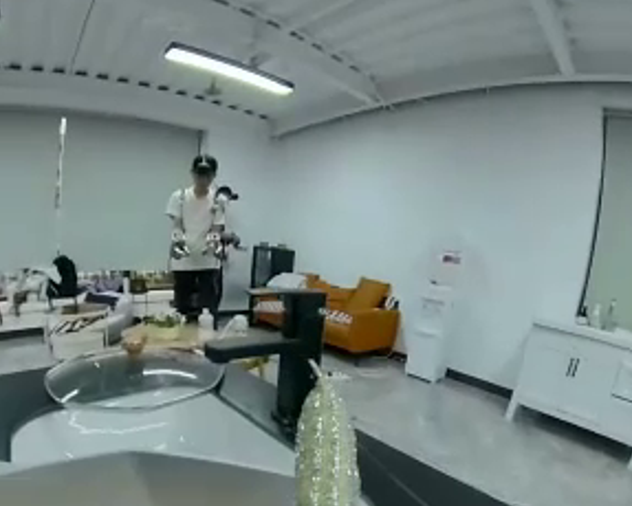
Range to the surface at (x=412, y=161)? About 11.3 ft.
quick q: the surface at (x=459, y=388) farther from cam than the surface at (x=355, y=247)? No.
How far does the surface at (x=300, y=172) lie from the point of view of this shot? About 15.0 ft.
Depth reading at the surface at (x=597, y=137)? About 7.6 ft.
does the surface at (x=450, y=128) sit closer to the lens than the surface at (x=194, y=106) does Yes.
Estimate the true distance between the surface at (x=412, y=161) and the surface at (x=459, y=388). About 7.4 ft.
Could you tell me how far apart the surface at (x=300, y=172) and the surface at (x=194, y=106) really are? About 5.2 ft.
